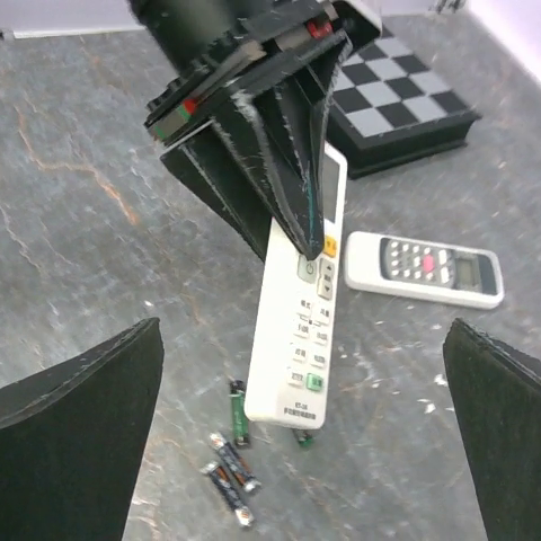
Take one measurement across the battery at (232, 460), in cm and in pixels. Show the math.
Actual size ~ 4.3 cm
Edges: (212, 433), (254, 489)
Size in pixels = sqrt((254 - 212)**2 + (489 - 433)**2) = 70 px
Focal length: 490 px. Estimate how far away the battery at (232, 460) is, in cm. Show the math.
Depth = focal length * actual size / size in pixels = 490 * 4.3 / 70 = 30.1 cm
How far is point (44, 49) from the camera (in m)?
0.521
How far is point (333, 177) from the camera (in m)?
0.267
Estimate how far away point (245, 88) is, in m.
0.201
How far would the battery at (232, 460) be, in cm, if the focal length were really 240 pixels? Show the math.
Depth = focal length * actual size / size in pixels = 240 * 4.3 / 70 = 14.7 cm
